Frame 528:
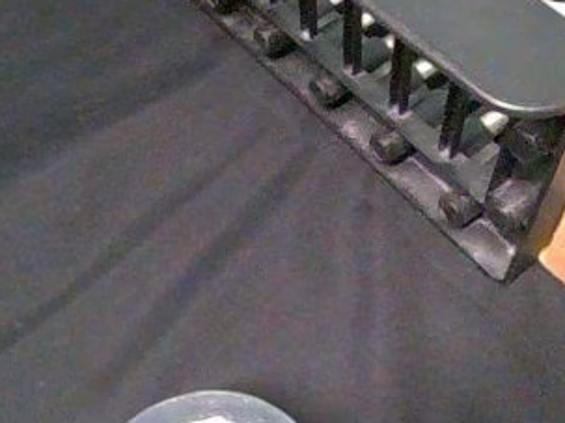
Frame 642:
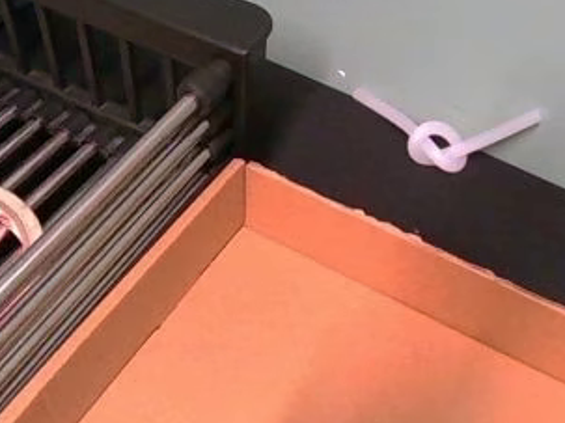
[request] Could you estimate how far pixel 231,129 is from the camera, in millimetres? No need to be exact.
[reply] 307
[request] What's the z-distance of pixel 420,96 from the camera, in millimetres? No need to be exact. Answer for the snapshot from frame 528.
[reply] 236
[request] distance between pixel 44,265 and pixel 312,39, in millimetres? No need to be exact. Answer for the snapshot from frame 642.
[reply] 219
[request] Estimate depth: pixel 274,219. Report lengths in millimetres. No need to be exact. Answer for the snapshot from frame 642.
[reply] 321
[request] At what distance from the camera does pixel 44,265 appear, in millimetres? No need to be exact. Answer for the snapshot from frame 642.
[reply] 225
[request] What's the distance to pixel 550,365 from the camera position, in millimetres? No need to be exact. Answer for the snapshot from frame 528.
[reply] 200
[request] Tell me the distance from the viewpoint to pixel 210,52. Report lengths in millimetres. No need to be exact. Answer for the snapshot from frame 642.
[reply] 289
